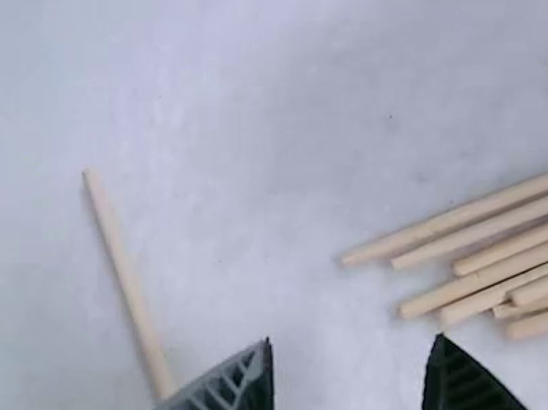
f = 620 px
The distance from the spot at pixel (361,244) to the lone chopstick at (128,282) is 81 mm.
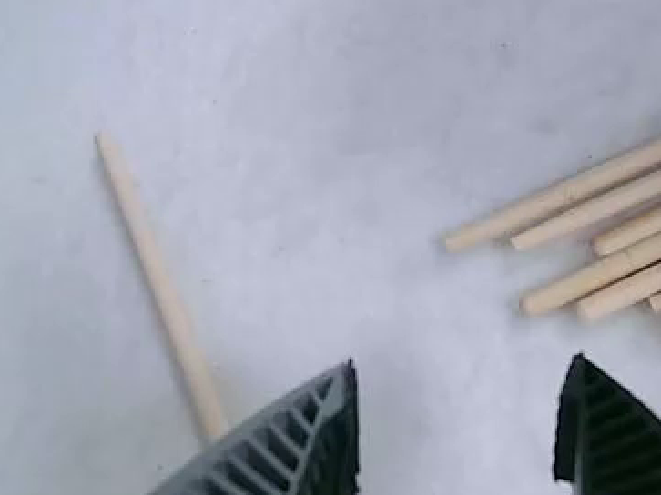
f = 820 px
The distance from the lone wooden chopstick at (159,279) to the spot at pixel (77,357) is 29 mm.
